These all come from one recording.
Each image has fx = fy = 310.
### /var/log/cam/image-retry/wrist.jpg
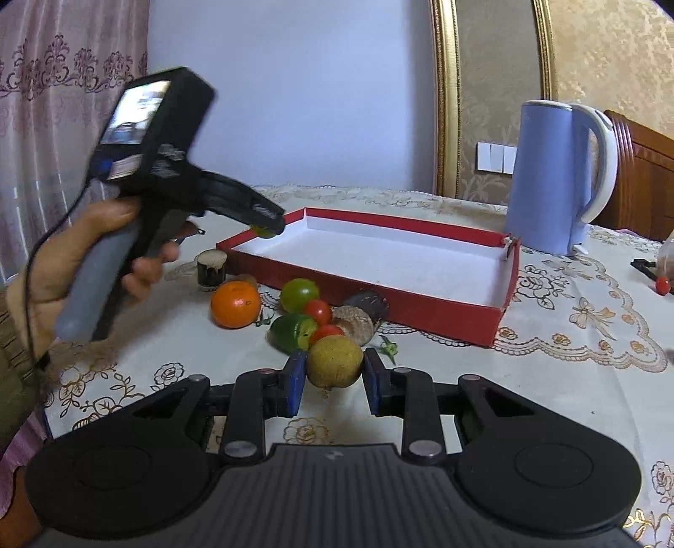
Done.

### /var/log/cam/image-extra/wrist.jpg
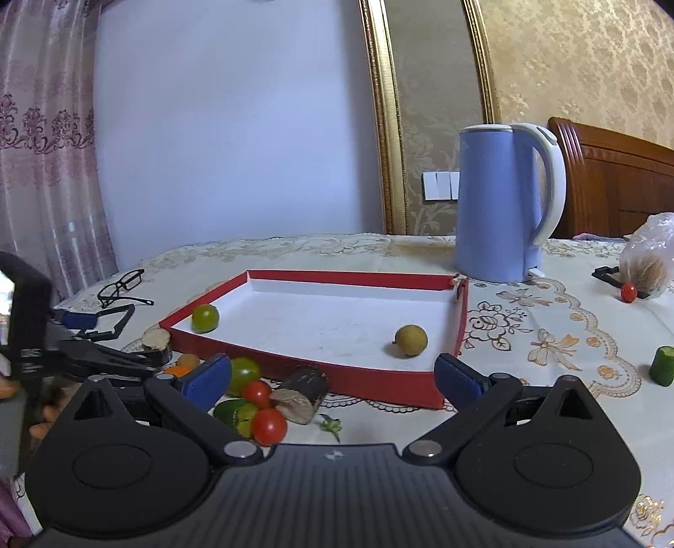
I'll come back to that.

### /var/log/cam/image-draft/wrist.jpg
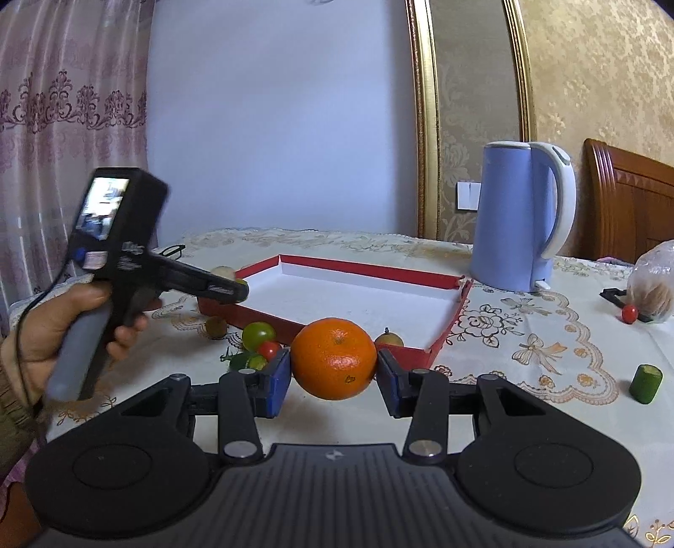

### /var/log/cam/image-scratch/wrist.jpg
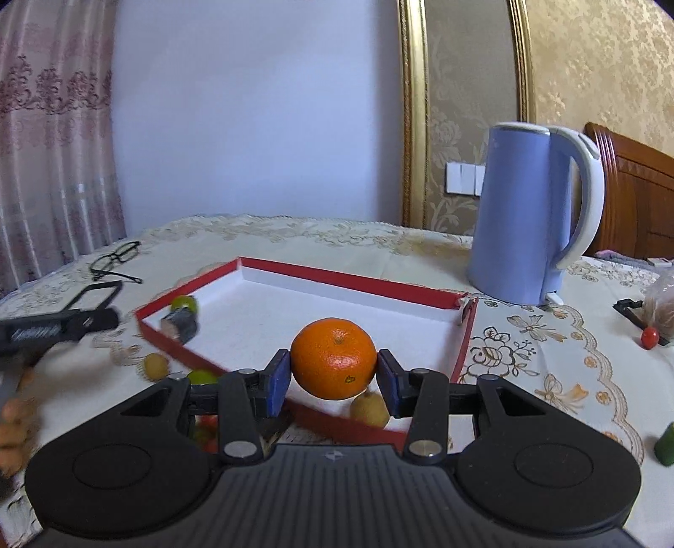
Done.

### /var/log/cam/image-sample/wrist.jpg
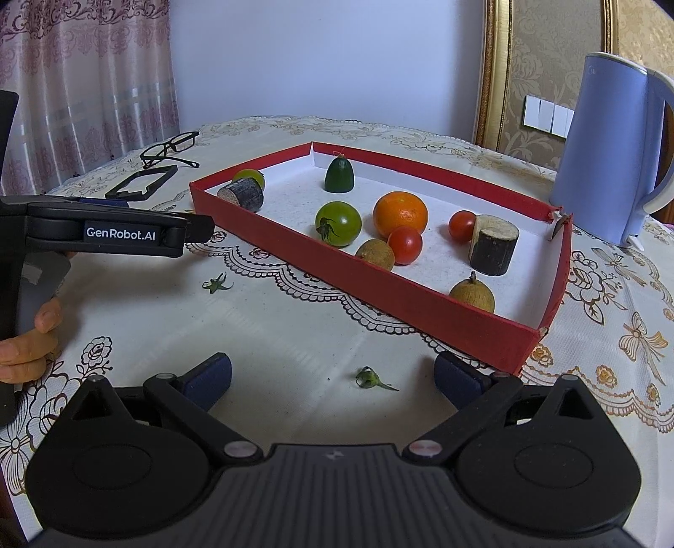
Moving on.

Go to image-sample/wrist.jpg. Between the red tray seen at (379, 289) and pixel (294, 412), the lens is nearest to pixel (294, 412).
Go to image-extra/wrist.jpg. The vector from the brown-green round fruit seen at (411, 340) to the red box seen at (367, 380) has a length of 7.3cm.
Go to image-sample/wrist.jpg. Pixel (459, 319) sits 14.7cm from the camera.
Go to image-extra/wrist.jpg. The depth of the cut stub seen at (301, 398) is 21.1cm.
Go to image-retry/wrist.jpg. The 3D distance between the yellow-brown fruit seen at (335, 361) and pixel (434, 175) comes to 94.1cm.
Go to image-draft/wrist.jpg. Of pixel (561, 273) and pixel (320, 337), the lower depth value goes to pixel (320, 337).
